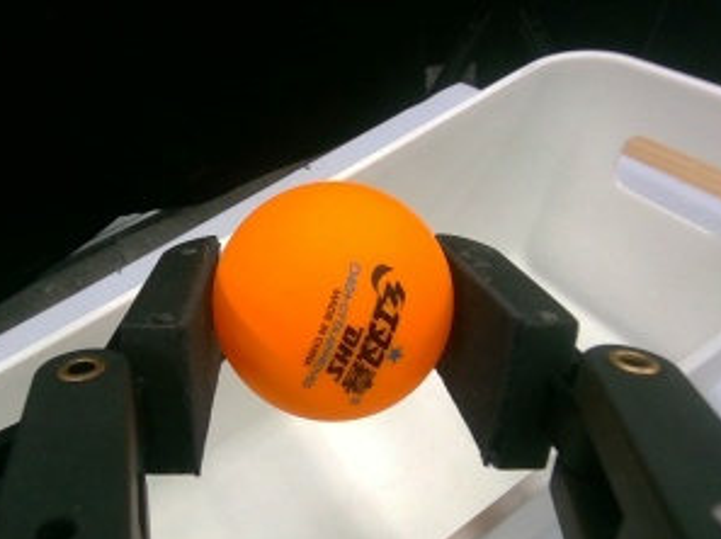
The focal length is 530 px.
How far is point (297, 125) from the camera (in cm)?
104.5
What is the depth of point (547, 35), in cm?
122.2
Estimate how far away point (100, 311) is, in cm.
13.9
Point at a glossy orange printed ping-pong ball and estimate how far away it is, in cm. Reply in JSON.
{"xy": [333, 287], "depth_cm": 8.2}
